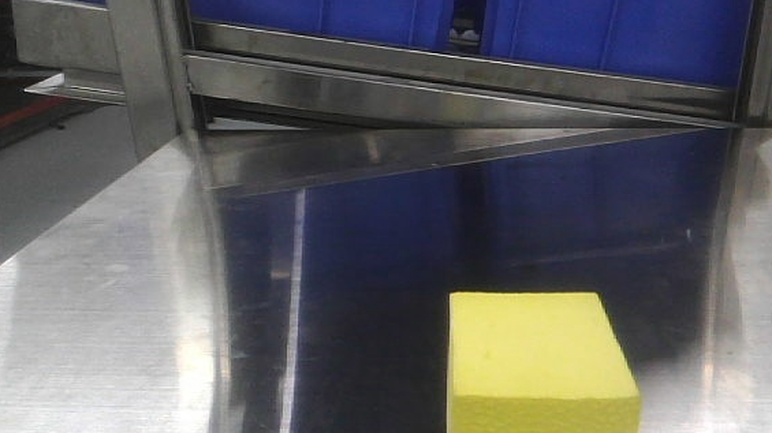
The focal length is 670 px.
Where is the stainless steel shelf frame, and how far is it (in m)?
(257, 112), 0.767 m
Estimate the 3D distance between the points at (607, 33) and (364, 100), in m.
0.273
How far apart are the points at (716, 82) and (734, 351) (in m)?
0.509
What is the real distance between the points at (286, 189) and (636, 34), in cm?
42.8
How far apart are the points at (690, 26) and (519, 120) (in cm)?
21.8
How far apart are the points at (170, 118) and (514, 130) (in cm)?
35.6
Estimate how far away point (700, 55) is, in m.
0.737
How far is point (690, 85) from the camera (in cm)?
73.8
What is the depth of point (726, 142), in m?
0.728
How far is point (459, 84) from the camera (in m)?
0.722
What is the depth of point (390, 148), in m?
0.710
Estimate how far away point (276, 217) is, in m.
0.832
